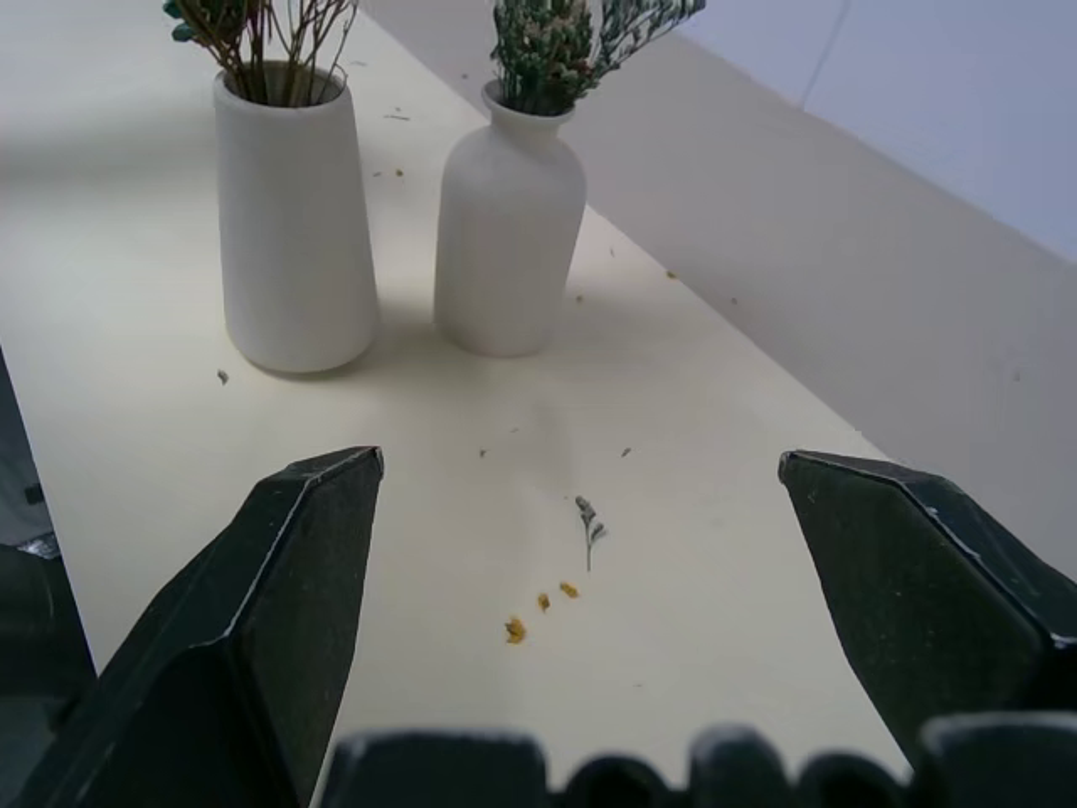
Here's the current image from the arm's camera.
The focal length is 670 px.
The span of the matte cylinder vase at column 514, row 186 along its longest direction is 130 mm.
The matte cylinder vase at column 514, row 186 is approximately 74 mm in width.
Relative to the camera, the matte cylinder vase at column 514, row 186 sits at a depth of 316 mm.
